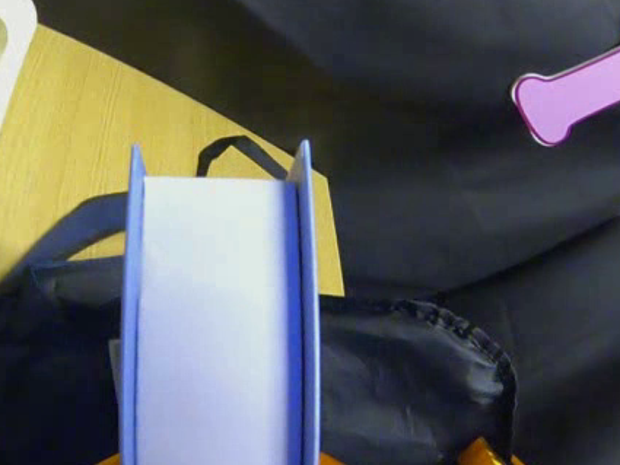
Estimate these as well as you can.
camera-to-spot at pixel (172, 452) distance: 8.6 centimetres
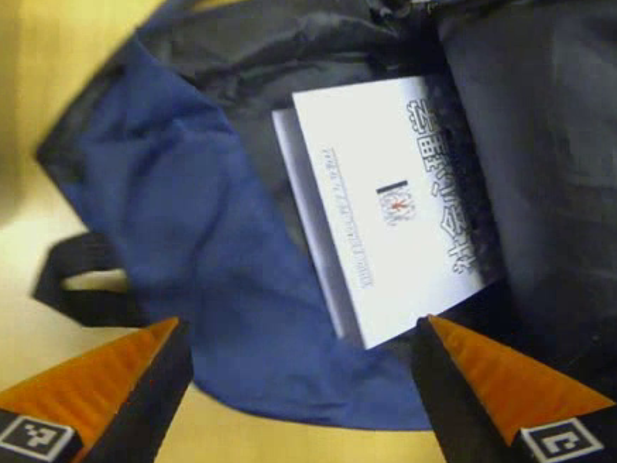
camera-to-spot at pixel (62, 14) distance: 21.8 centimetres
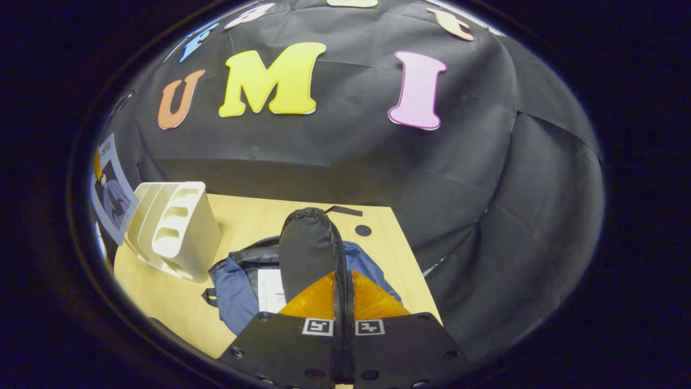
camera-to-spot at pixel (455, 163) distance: 50.6 centimetres
